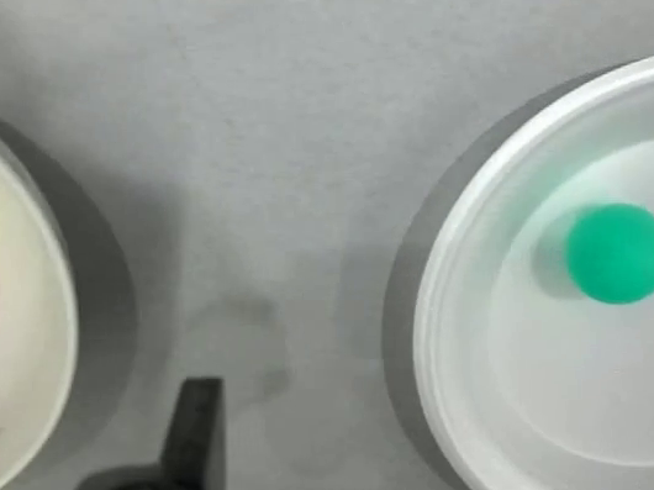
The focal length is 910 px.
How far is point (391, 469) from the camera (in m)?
0.425
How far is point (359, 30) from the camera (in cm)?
34.5
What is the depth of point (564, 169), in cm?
36.1
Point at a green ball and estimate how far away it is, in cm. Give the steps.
Position in the image: (617, 253)
Opposite edges: (618, 204), (618, 304)
Size in the image = 304 − 204 = 100 px
True size ≈ 3.9 cm
Depth = focal length × true size ÷ size in the image = 910 × 3.9 ÷ 100 = 35.5 cm
